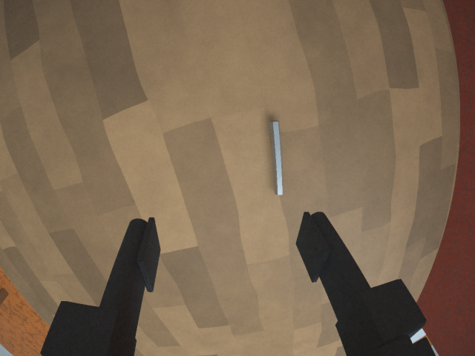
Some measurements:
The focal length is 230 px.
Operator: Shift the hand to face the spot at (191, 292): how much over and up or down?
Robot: 2.8 cm to the left, 16.1 cm down
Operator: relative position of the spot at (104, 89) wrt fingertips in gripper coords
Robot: 9.2 cm to the left, 5.4 cm up, 10.6 cm forward
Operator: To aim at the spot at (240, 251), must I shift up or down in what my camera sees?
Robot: down
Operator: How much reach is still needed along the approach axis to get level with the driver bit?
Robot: approx. 8.7 cm
